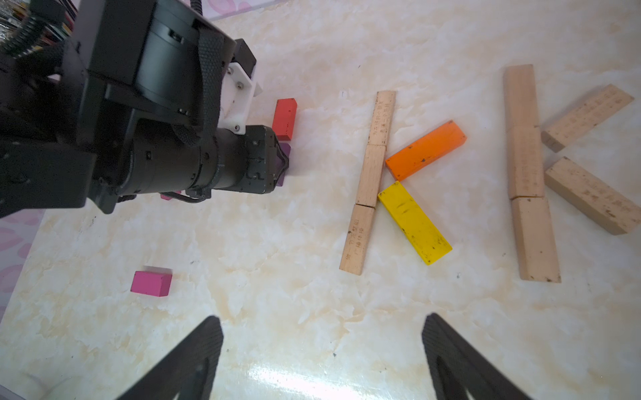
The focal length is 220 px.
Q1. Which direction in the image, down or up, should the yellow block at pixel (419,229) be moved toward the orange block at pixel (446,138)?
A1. up

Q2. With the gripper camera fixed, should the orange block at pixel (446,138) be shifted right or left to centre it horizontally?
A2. left

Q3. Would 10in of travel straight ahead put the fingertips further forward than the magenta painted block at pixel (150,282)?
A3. yes

